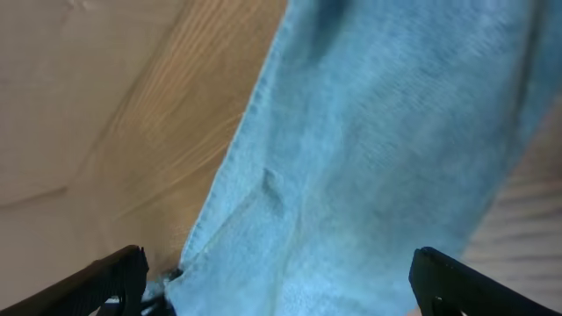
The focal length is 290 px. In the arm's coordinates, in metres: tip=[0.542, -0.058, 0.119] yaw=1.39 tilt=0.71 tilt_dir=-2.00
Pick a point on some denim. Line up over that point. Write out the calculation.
Denim: at (369, 158)
Spot straight below the gripper: (400, 171)
Error right in the image ~ -0.022 m
Error up in the image ~ 0.005 m
Image right, in the arm's axes = (cos(yaw), sin(yaw)) = (cos(1.39), sin(1.39)) = (0.180, 0.984)
Image up, in the arm's axes = (-sin(yaw), cos(yaw)) = (-0.984, 0.180)
Move = error right * image right + error up * image up = -0.022 * (0.180, 0.984) + 0.005 * (-0.984, 0.180) = (-0.009, -0.021) m
New position = tip + move = (0.542, -0.058) + (-0.009, -0.021) = (0.533, -0.079) m
Length of the move = sqrt((-0.009)**2 + (-0.021)**2) = 0.023 m
Already lined up (within 0.02 m)? 0.023 >= 0.02, so no
